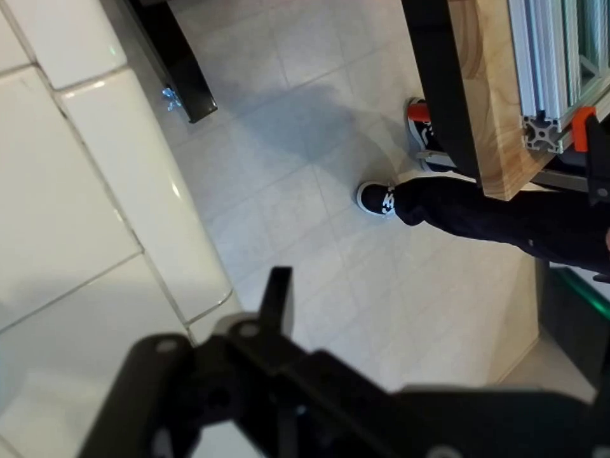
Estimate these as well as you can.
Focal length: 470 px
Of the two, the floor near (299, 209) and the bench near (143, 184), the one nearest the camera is the bench.
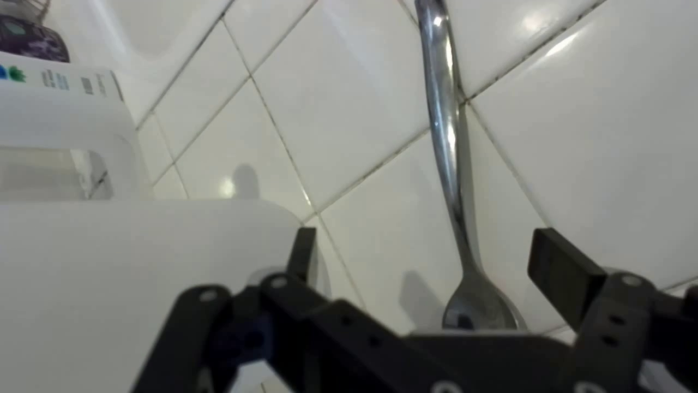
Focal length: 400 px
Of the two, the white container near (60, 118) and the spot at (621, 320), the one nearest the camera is the spot at (621, 320).
